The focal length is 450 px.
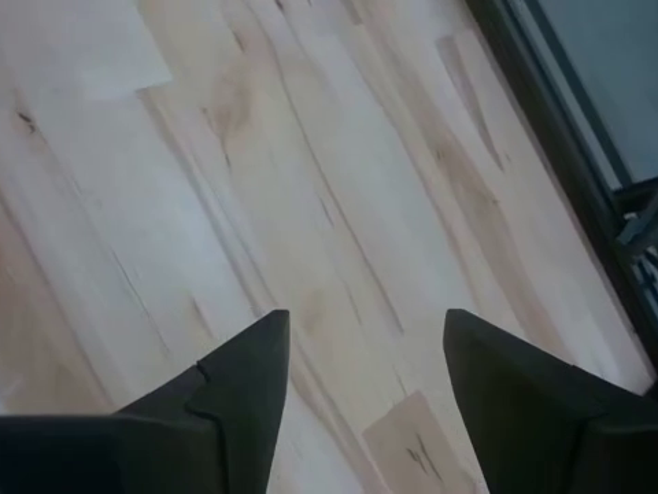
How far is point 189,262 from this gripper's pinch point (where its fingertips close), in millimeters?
139

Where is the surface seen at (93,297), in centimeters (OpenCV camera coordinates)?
(-10.9, 2.3, 20.4)

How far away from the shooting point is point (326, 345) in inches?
9.49

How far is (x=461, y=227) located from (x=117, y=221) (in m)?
0.204

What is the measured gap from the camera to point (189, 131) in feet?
0.771

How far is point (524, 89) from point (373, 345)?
22.1 centimetres

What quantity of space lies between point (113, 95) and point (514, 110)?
270mm

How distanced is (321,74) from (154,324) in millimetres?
174

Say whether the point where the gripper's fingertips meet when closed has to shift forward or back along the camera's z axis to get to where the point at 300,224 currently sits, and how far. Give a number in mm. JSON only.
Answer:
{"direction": "forward", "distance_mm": 140}

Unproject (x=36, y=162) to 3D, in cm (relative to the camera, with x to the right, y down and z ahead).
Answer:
(-13.7, -3.9, 20.5)

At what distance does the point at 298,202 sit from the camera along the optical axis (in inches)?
9.86

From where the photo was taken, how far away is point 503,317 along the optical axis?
0.289 metres

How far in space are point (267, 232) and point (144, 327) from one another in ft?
0.255

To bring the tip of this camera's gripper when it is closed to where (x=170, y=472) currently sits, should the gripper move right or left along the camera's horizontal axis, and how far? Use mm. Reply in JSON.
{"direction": "left", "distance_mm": 26}

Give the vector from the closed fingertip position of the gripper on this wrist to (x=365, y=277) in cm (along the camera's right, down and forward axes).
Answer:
(1.1, -0.1, 14.8)

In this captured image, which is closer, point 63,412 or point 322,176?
point 63,412

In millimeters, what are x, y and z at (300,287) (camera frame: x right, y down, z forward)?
(-15, 22, 242)

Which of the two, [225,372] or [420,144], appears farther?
[420,144]

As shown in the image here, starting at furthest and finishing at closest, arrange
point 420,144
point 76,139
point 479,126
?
point 479,126, point 420,144, point 76,139

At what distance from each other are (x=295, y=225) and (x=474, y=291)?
0.125 metres

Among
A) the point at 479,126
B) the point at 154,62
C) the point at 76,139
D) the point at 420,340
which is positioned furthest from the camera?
the point at 479,126

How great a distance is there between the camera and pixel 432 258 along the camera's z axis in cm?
27.7

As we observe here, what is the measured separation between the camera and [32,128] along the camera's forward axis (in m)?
0.207

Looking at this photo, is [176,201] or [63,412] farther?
[176,201]

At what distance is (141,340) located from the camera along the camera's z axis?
0.681 feet

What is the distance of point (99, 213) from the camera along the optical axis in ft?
0.693

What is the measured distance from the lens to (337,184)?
0.859 ft
